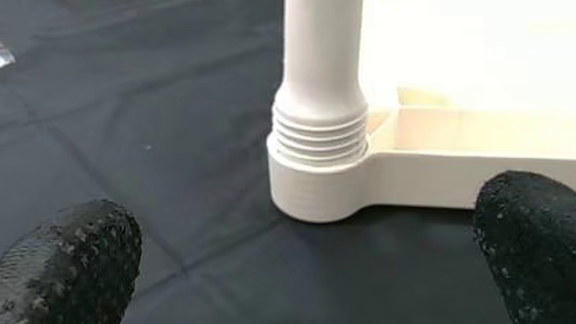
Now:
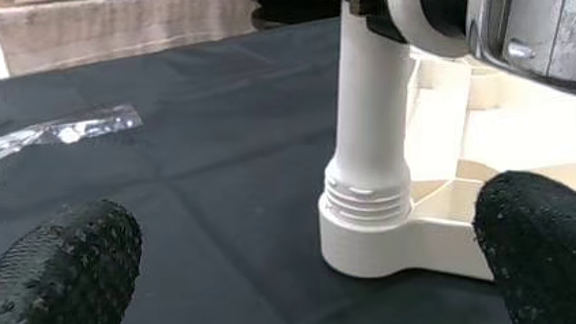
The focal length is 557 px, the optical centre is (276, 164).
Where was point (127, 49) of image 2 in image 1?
out of view
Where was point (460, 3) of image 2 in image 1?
moved
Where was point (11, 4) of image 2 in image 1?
out of view
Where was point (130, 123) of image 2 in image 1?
out of view
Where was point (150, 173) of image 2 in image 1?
[23, 114]
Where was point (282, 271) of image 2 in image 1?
[170, 209]
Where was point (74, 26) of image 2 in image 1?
out of view
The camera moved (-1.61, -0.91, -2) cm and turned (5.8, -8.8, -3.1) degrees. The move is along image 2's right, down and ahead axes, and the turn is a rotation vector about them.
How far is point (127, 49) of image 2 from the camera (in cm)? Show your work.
Same point in image 1: out of view, so can't triangulate
Depth ≈ 115.8 cm
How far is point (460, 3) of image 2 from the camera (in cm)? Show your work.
Same point in image 1: it moved, so can't triangulate
Depth ≈ 19.6 cm
